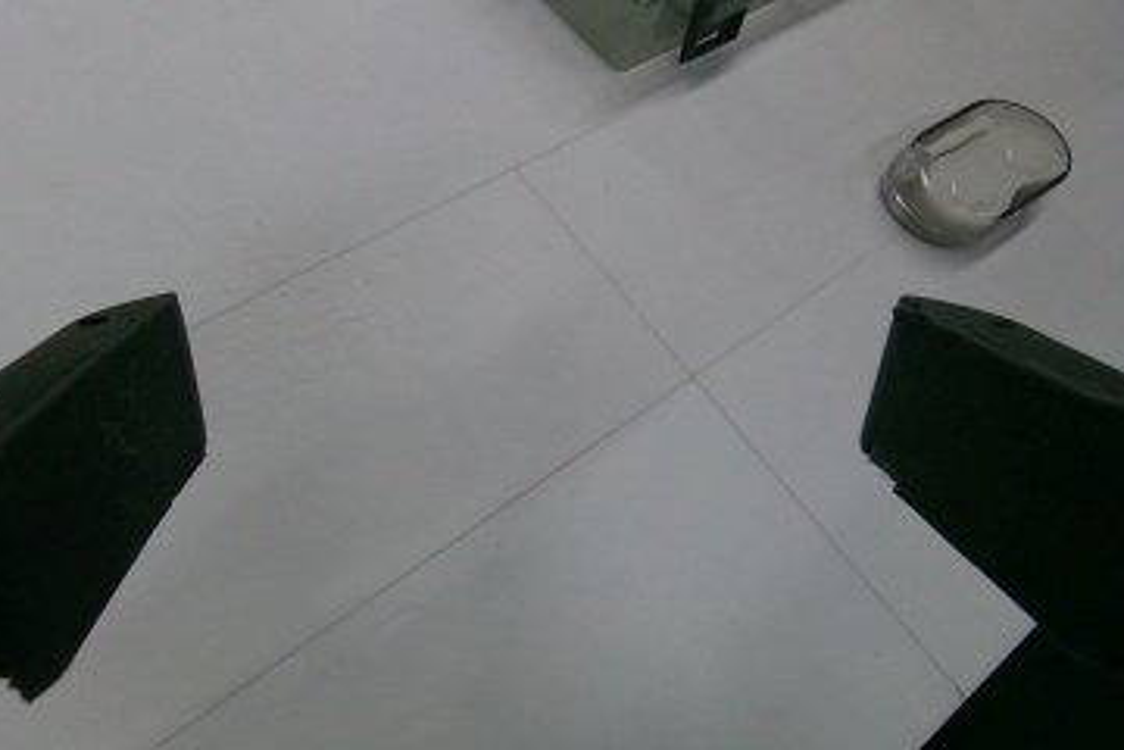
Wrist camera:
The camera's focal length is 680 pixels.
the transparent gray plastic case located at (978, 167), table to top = 1.8 cm
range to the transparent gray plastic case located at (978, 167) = 22.7 cm
